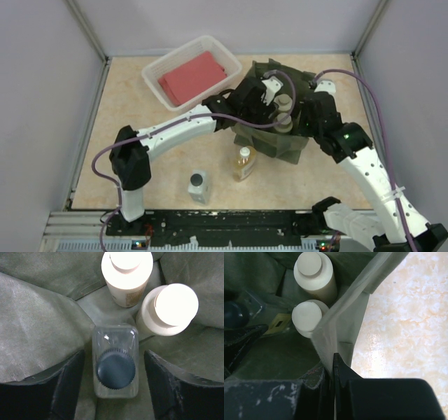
[INFO] the wide round cap at pixel (x=126, y=259) observed depth: 154 mm
[INFO] the dark ribbed cap at pixel (x=114, y=369) depth from viewpoint: 114 mm
[INFO] depth to the spot at (x=109, y=271): 173 mm
[INFO] measured distance the spot at (x=161, y=269) to the wide round cap at pixel (x=126, y=259): 167 mm
[INFO] estimated 3D distance, the spot at (x=49, y=326) to the dark ribbed cap at pixel (x=114, y=369): 78 mm
[INFO] nearest to cam (the spot at (x=154, y=403)|the spot at (x=20, y=276)): the spot at (x=154, y=403)
[INFO] farthest of the spot at (x=49, y=326) and the spot at (x=161, y=269): the spot at (x=161, y=269)
